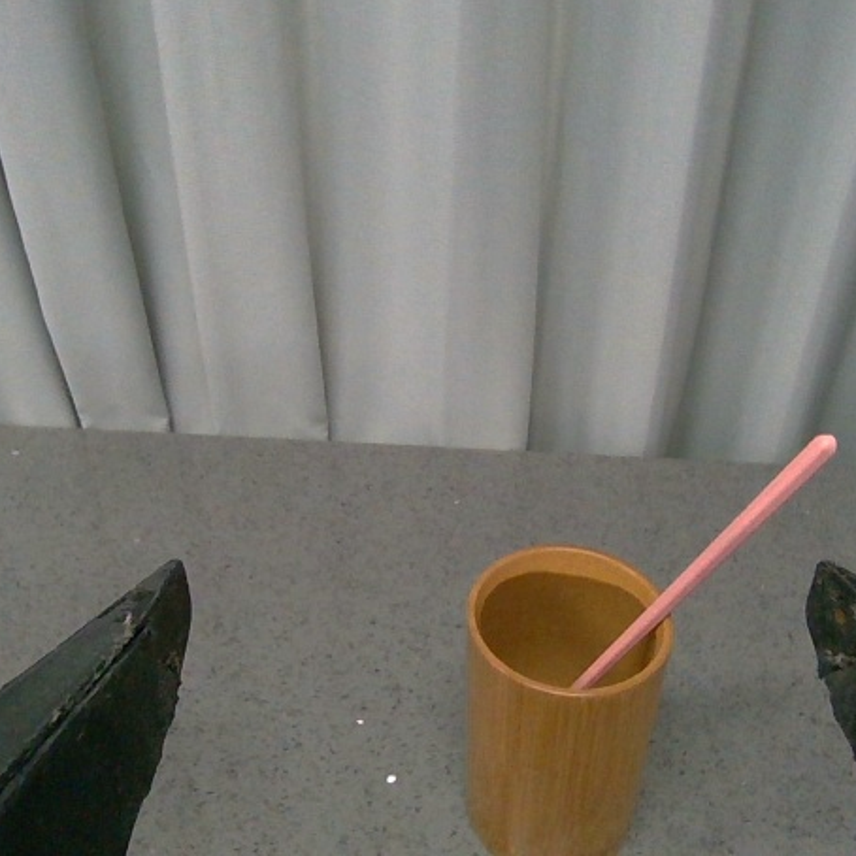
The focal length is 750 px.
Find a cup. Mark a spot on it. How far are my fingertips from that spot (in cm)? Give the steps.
Where the fingertips would meet: pixel (482, 581), depth ≈ 10.0 cm
Cup: pixel (555, 751), depth ≈ 29.4 cm
Forward = object depth − fingertip depth = 29.4 − 10.0 = 19.4 cm
Right of the fingertips ≈ 4.4 cm
Down from the fingertips ≈ 11.1 cm
Total distance = √(forward² + right² + down²) = √(19.4² + 4.4² + 11.1²) = 22.8 cm
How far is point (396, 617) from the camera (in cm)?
47.6
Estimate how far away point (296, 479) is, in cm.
60.4
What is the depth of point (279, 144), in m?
0.524
